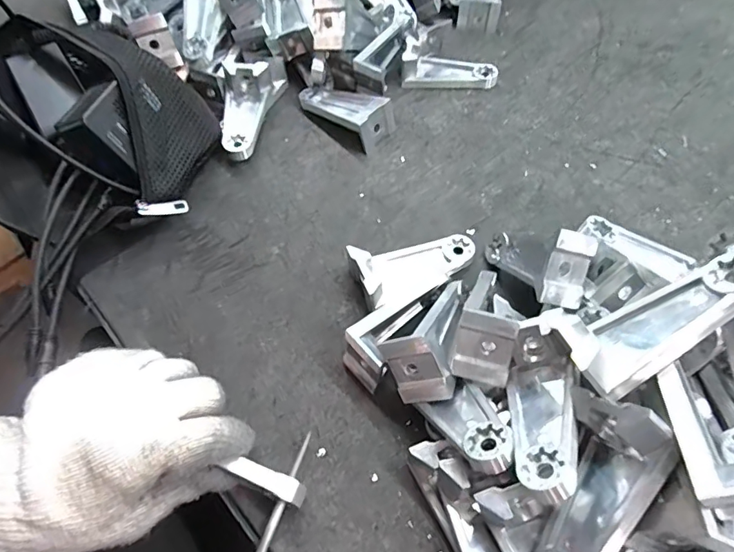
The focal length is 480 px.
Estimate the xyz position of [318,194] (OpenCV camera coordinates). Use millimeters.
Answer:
(-42, -71, 413)

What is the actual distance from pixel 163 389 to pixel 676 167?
44.4 cm

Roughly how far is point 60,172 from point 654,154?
49.4 centimetres

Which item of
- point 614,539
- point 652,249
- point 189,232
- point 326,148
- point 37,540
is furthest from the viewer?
point 326,148

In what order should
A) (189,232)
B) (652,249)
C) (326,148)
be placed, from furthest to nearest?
(326,148), (189,232), (652,249)

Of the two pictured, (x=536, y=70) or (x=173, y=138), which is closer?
(x=173, y=138)

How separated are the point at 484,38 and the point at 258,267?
37.1cm

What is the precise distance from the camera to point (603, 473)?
9.04 inches

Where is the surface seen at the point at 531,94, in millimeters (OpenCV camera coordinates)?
(164, -181, 477)

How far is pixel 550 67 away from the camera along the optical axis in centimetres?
49.8

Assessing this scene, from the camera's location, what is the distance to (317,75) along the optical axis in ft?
1.535

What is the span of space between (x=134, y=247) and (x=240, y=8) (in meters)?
0.246

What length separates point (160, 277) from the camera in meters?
0.375

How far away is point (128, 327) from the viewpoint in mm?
351

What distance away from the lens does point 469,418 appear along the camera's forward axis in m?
0.263

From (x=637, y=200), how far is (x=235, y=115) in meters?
0.365

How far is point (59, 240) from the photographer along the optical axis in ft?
1.181

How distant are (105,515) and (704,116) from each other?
0.566 m

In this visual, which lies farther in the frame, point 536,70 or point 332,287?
point 536,70

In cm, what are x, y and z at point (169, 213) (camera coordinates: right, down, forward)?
(-15.9, -5.0, 38.3)

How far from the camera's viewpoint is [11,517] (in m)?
0.223

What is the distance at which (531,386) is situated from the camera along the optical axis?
26.6 centimetres

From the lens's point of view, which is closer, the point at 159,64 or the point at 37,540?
the point at 37,540
